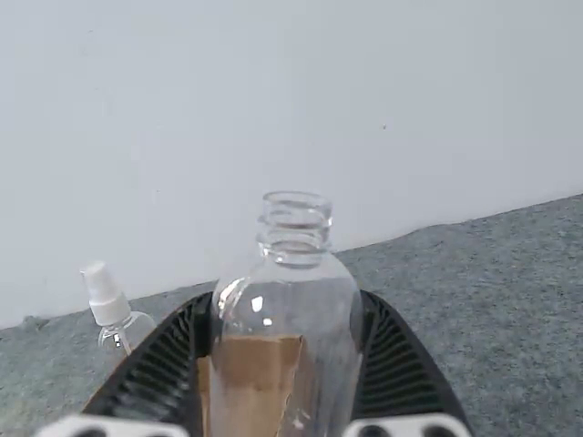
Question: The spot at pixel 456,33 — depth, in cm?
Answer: 39.2 cm

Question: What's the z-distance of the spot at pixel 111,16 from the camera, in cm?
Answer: 37.3 cm

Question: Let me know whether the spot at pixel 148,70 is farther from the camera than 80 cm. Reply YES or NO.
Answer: NO

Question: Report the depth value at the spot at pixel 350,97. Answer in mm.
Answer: 415 mm

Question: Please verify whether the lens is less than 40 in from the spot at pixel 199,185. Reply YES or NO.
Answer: YES

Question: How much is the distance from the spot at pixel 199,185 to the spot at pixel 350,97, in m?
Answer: 0.189 m

